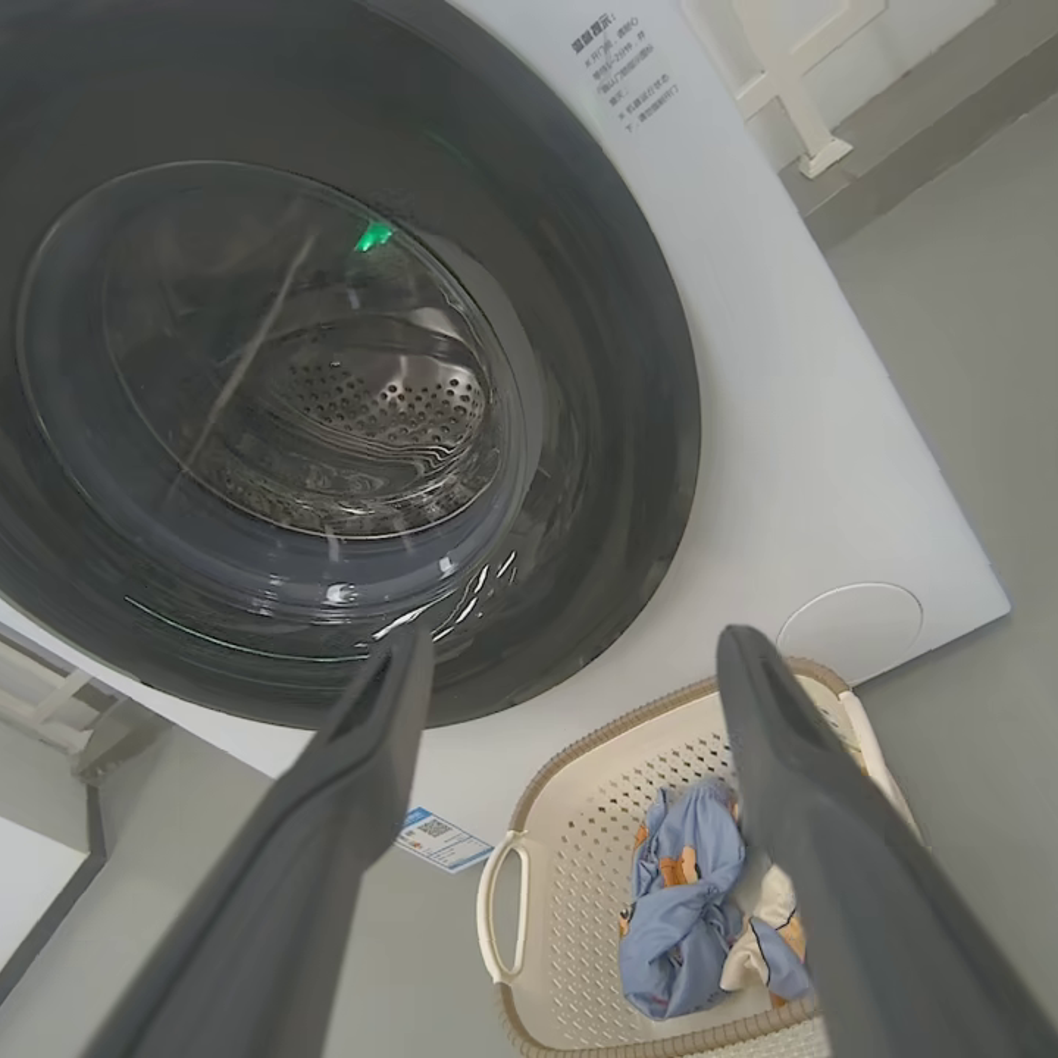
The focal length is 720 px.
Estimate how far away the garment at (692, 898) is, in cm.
53.6
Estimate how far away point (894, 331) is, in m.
0.902
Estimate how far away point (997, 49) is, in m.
1.026
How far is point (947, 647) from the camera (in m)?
0.590
